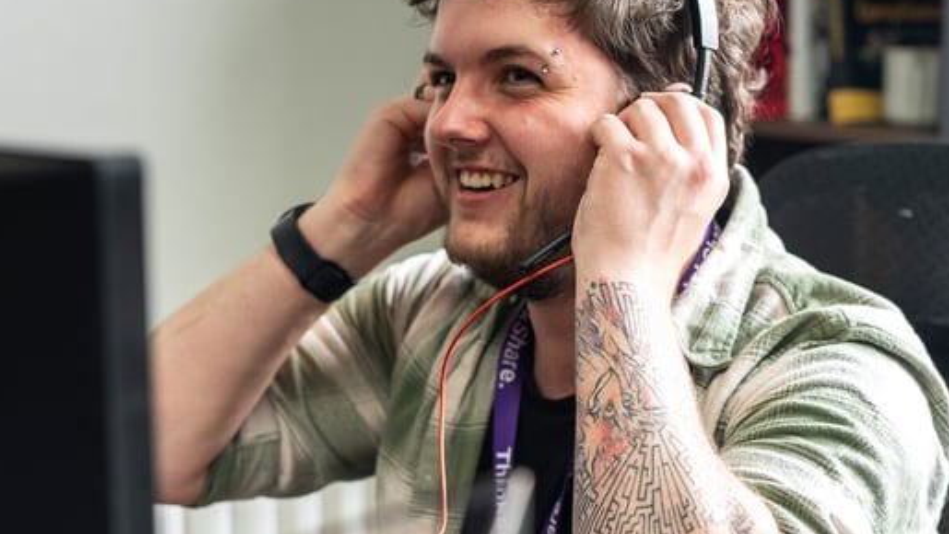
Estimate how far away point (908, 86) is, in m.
2.398
